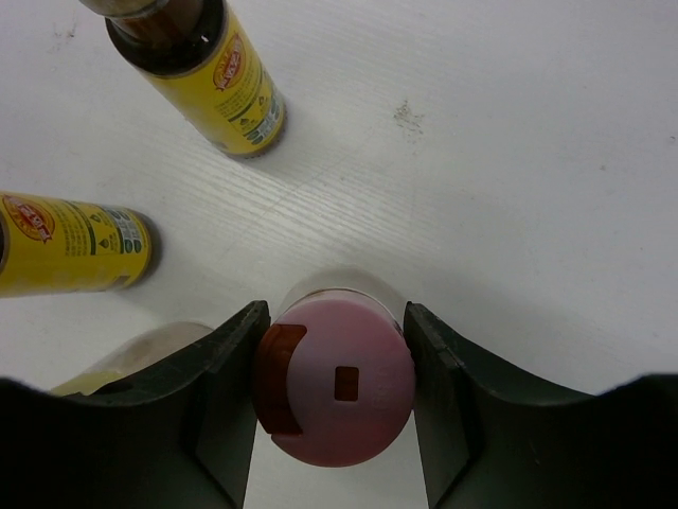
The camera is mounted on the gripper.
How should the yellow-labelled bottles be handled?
Grip them gently around the body and keep them upright, as they may be glass.
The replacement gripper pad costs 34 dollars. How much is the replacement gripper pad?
The replacement gripper pad costs 34 dollars.
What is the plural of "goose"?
The plural of "goose" is "geese".
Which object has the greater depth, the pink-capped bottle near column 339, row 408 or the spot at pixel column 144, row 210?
The spot at pixel column 144, row 210.
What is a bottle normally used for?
A bottle is normally used to store and pour liquids.
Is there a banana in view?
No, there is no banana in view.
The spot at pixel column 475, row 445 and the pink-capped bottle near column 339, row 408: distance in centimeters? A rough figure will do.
Roughly 5 cm.
